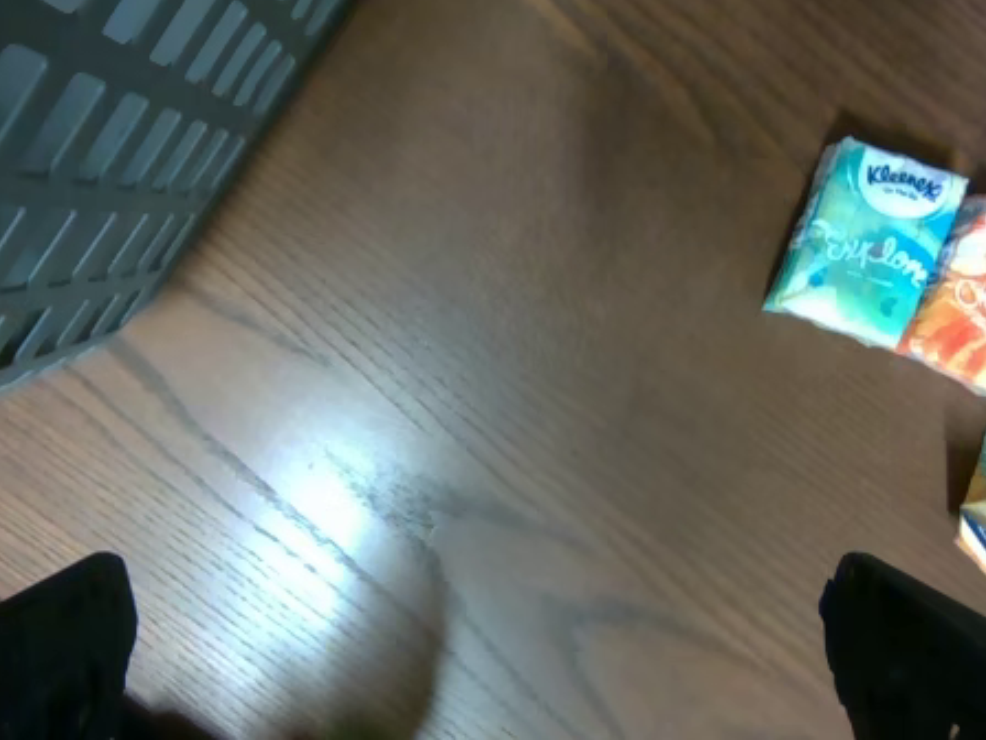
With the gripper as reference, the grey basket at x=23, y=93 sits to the left.
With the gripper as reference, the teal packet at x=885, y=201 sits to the right.
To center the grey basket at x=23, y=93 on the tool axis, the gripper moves 9.6 cm left and 5.4 cm up.
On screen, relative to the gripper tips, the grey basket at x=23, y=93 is higher.
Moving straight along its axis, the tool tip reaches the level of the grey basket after 9.0 cm.
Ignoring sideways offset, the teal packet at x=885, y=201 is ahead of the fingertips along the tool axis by 20.8 cm.
